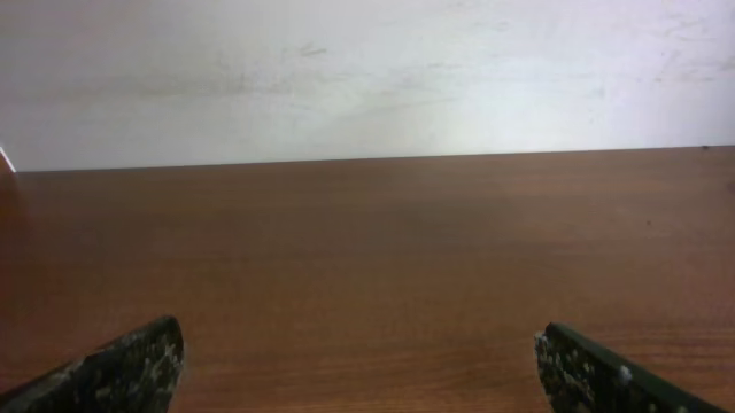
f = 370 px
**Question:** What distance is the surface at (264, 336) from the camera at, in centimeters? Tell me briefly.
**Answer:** The camera is separated from the surface at (264, 336) by 30.8 centimeters.

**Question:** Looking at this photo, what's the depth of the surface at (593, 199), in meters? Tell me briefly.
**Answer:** Relative to the camera, the surface at (593, 199) sits at a depth of 0.493 meters.

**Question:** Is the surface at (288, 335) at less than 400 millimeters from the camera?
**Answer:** yes

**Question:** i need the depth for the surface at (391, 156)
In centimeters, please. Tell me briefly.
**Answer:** The surface at (391, 156) lies at roughly 62.8 centimeters from the camera.

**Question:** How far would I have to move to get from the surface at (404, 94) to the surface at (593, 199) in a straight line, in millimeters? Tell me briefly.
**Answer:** Taking depth into account, the surface at (404, 94) and the surface at (593, 199) are 304 millimeters apart.

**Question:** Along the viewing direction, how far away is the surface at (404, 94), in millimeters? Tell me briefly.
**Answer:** From the viewpoint of this photo, the surface at (404, 94) is 576 millimeters away.

